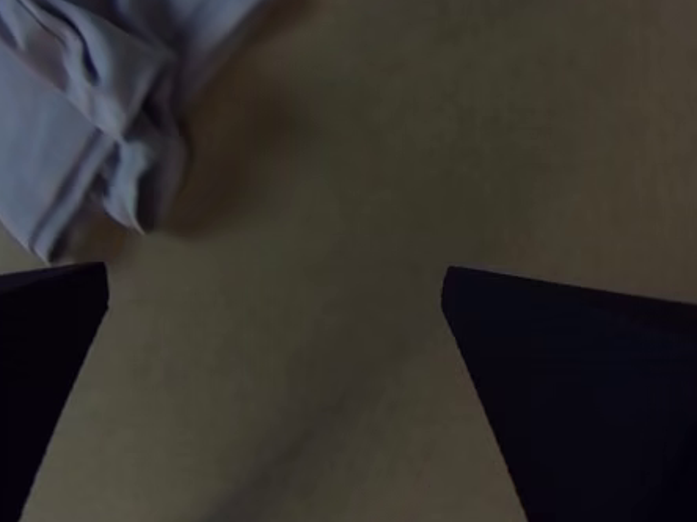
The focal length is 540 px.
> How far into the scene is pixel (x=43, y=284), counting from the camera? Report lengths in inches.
3.1
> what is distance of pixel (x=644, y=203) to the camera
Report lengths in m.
0.249
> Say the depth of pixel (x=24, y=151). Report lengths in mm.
223
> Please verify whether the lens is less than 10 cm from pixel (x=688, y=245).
nope
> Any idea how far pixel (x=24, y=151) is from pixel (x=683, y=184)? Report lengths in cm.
33.9
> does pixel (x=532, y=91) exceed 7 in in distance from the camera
yep
